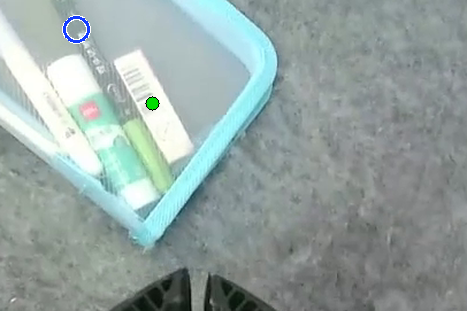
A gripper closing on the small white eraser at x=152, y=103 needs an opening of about 1.7 cm.
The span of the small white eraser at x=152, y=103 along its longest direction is 6.3 cm.
